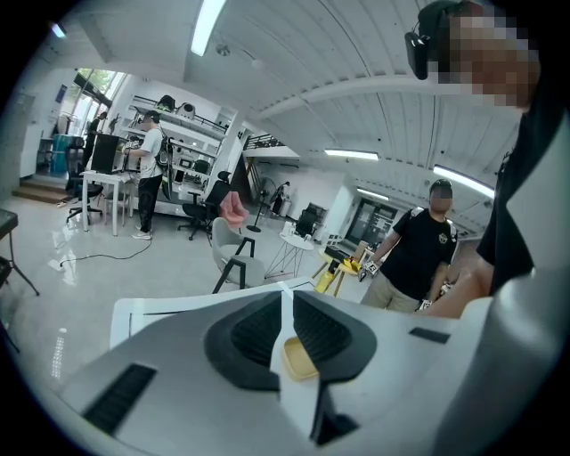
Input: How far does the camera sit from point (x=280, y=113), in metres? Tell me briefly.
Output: The camera sees point (x=280, y=113) at a depth of 2.532 metres.
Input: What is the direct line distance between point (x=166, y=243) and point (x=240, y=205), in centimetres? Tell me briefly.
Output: The distance of point (x=166, y=243) from point (x=240, y=205) is about 162.9 centimetres.
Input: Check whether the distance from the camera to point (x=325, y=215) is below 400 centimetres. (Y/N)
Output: N.
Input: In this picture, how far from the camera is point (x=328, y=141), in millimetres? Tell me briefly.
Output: The camera sees point (x=328, y=141) at a depth of 3007 millimetres.
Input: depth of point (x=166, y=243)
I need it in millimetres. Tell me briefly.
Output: From where the picture was taken, point (x=166, y=243) is about 1552 millimetres away.
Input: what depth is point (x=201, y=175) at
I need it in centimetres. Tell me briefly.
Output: Point (x=201, y=175) sits 227.0 centimetres from the camera.
